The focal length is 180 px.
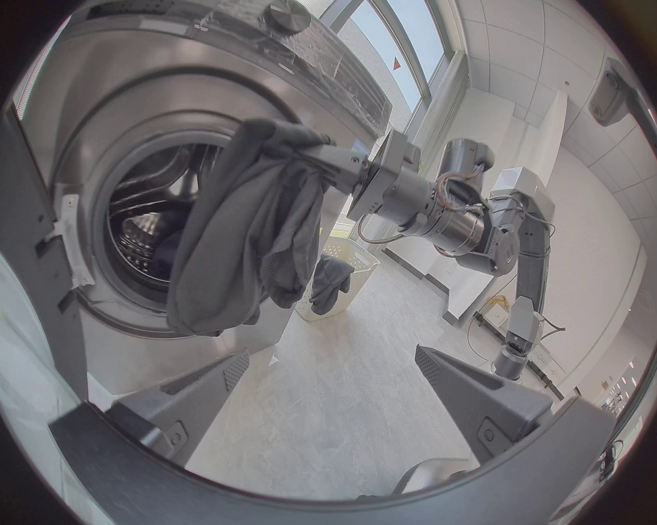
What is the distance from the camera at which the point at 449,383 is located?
0.203ft

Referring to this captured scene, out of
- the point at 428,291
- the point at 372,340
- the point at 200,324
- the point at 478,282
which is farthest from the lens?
the point at 428,291

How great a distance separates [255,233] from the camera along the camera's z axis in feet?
0.55

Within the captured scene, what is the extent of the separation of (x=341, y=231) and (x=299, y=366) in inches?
62.22

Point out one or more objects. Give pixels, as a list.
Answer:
- drum (153, 240)

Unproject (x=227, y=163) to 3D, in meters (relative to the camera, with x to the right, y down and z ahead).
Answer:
(-0.090, -0.088, 0.132)

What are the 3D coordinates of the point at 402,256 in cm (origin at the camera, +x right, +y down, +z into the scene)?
(100.7, -7.2, 232.7)

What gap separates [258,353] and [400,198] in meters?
0.66

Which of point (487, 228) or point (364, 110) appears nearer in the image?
point (487, 228)

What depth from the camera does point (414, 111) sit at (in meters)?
1.47

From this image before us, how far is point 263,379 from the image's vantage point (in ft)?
1.65

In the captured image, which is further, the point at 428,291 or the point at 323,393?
the point at 428,291

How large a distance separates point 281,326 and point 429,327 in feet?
4.04

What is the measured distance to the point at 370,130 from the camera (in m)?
0.30

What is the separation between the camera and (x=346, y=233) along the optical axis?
2075 millimetres

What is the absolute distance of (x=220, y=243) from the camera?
156mm

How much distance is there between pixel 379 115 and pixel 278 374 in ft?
2.58

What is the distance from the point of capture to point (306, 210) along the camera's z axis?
16.3 centimetres
